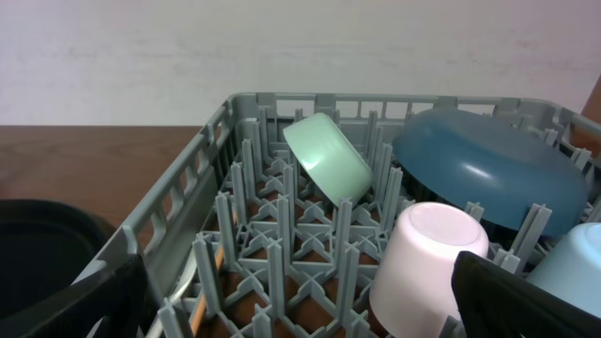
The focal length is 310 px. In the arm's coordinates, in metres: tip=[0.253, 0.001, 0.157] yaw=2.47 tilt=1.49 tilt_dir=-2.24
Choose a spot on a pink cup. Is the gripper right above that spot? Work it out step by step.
Pink cup: at (427, 263)
Where the gripper would land: below the image
Gap right in the image ~ 0.079 m
Gap up in the image ~ 0.073 m
Image right, in the arm's axes = (cos(yaw), sin(yaw)) = (cos(2.47), sin(2.47)) = (-0.783, 0.622)
Image up, in the arm's axes = (-sin(yaw), cos(yaw)) = (-0.622, -0.783)
Move = gap right * image right + gap up * image up = 0.079 * (-0.783, 0.622) + 0.073 * (-0.622, -0.783) = (-0.107, -0.008) m
New position = tip + move = (0.253, 0.001) + (-0.107, -0.008) = (0.146, -0.007) m
Length of the move = sqrt((-0.107)**2 + (-0.008)**2) = 0.107 m
Lined up (within 0.02 m)? 0.107 >= 0.02, so no
